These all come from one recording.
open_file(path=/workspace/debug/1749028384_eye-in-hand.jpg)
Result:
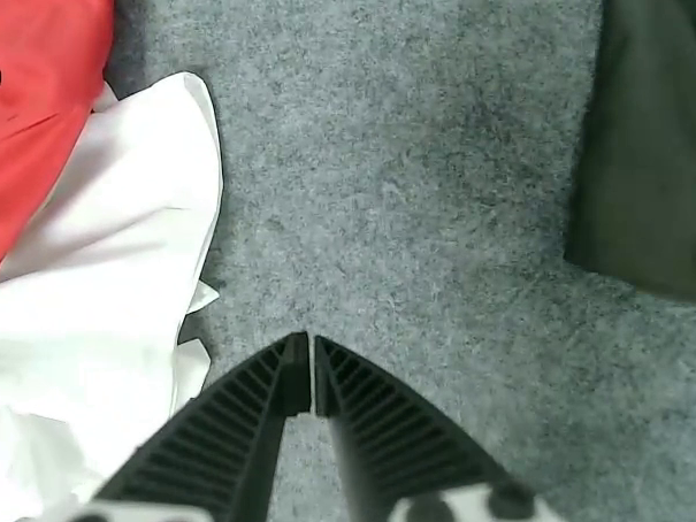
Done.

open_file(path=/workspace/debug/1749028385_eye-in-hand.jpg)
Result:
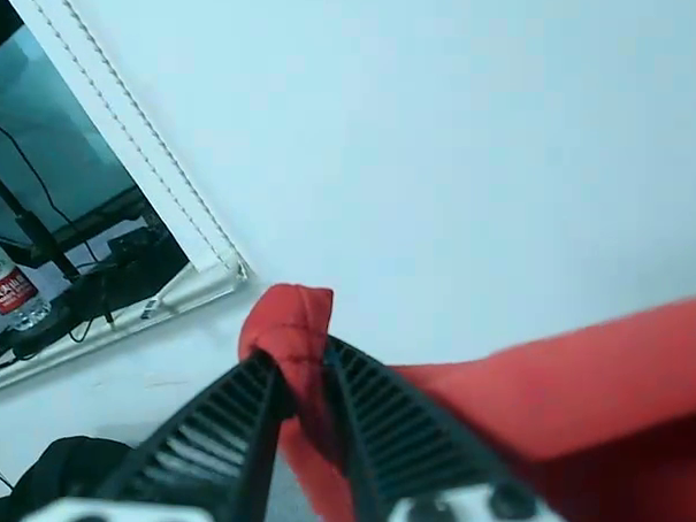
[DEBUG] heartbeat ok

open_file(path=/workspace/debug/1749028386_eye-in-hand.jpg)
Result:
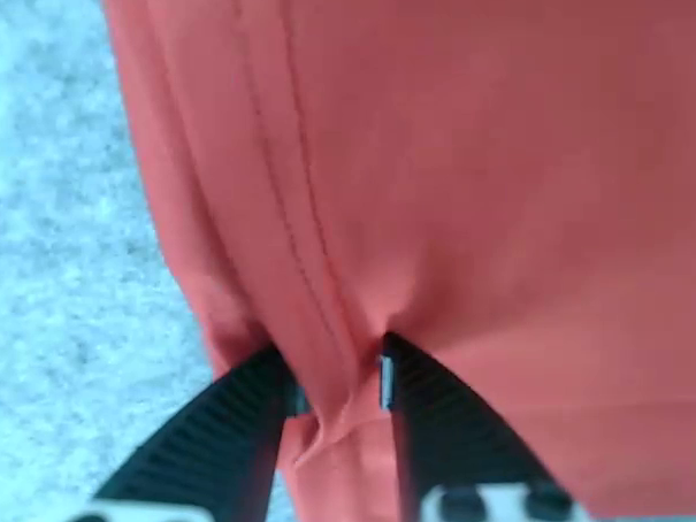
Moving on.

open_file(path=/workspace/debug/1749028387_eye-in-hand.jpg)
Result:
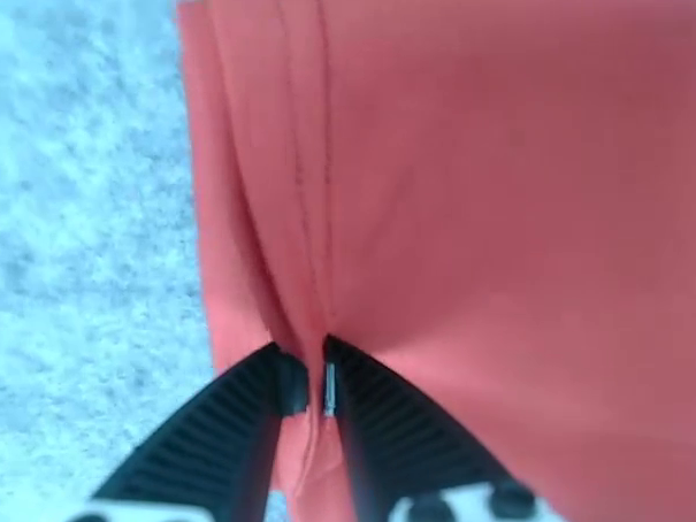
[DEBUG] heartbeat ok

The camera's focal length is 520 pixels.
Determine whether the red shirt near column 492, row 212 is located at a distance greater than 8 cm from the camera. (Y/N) Y
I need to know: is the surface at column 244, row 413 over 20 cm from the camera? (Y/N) N
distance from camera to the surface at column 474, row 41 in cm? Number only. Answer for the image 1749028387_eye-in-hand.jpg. 9.9
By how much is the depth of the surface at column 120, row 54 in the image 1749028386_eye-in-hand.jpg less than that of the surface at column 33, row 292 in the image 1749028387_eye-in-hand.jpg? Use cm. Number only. 4.1
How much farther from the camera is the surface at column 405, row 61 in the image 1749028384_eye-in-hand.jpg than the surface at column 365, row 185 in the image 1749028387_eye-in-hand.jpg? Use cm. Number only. 15.2
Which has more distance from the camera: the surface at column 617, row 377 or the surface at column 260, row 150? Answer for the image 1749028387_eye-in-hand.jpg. surface at column 617, row 377
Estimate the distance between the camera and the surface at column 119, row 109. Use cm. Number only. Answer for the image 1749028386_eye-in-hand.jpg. 9.0
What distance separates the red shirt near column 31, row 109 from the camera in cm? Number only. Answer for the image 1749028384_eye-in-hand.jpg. 22.3
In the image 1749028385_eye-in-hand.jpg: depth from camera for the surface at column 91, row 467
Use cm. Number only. 67.1
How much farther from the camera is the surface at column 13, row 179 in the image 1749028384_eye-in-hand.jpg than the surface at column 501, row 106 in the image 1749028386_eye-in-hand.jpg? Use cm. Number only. 13.5
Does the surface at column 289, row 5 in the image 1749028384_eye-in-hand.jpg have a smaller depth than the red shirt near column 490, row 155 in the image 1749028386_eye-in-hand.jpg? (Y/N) N
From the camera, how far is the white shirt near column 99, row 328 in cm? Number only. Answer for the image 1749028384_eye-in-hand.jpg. 23.5
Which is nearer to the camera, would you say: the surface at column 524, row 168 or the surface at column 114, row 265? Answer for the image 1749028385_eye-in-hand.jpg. surface at column 524, row 168
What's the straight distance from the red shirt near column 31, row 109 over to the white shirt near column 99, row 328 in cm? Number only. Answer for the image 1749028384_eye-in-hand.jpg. 10.0
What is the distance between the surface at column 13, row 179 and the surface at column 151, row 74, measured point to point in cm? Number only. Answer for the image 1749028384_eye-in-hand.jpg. 8.9
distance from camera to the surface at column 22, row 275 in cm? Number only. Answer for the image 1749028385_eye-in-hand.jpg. 75.6
